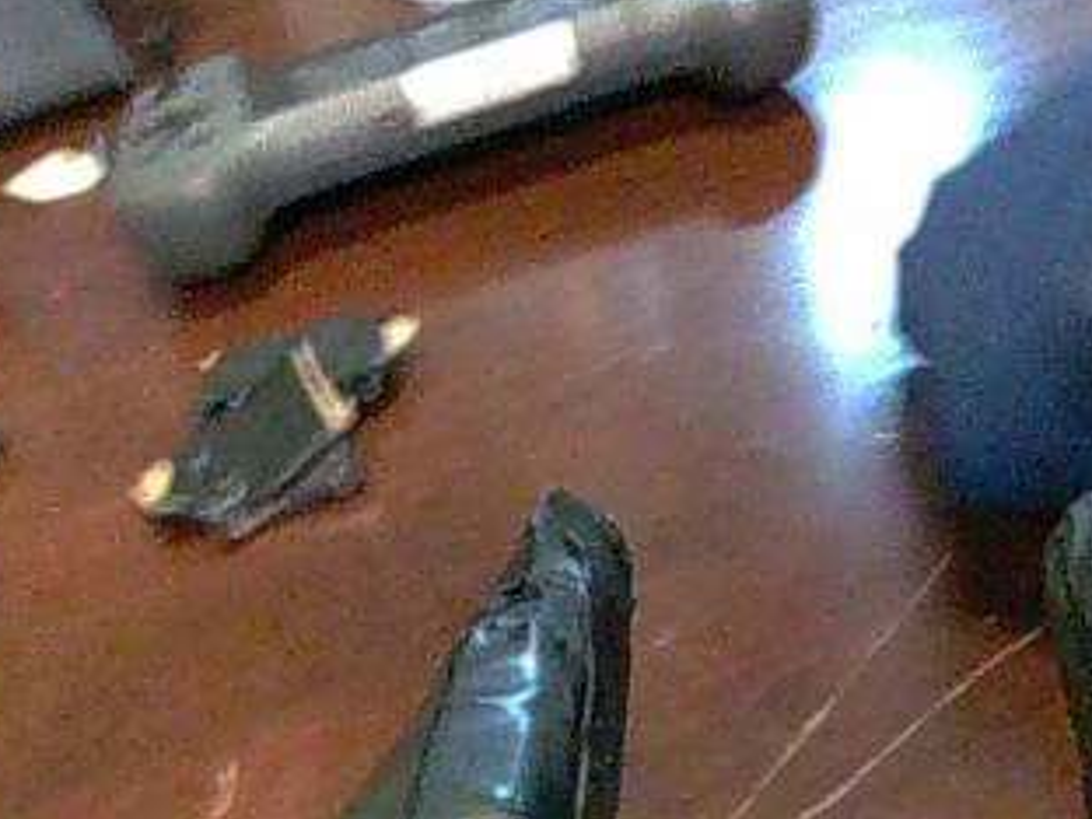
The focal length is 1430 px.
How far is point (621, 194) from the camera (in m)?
0.39
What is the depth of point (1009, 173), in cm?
25.1
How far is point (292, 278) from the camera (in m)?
0.39
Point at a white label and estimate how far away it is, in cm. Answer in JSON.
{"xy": [446, 89], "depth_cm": 38.6}
